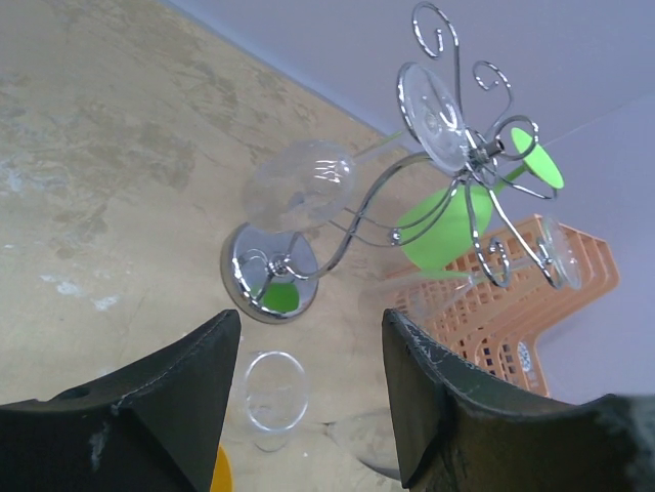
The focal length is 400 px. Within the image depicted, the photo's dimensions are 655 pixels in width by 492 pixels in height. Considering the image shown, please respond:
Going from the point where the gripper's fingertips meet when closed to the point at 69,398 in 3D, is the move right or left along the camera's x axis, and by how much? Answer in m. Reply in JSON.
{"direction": "left", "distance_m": 0.038}

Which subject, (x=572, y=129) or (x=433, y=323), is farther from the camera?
(x=572, y=129)

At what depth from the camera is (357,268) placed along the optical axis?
0.670 m

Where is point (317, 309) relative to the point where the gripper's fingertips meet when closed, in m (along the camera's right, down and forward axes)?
(-0.014, 0.062, 0.435)

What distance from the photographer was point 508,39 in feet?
2.274

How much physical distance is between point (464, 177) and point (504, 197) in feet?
2.488

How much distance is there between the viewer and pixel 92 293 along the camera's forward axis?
0.396 meters

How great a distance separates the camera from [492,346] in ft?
2.468

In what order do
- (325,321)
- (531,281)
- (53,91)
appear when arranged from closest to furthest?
(53,91) < (531,281) < (325,321)

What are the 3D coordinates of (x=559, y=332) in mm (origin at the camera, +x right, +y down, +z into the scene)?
(481, 176, 838)

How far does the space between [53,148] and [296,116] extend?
0.385 meters

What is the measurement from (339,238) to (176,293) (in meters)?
0.292

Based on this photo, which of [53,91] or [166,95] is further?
[166,95]

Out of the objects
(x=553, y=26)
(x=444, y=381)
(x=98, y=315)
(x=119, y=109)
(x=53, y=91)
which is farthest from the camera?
(x=553, y=26)

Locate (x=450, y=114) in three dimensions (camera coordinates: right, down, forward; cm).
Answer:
(7.7, -8.8, 25.7)

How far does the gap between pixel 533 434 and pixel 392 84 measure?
2.670 ft

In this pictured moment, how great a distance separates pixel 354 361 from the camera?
598 mm

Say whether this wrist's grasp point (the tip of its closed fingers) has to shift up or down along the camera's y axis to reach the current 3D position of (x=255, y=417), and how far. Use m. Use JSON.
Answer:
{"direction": "down", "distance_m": 0.094}

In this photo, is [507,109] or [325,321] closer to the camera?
[325,321]

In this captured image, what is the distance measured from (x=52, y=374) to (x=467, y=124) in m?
0.863

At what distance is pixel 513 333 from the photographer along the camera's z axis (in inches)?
30.25

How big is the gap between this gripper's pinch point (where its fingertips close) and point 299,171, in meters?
0.183

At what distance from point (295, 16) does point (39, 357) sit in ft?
1.948

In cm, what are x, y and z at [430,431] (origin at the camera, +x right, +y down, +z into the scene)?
(2.0, 3.7, 8.0)

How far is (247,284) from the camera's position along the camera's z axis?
49.7 cm

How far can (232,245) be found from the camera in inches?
19.91

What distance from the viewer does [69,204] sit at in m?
0.409
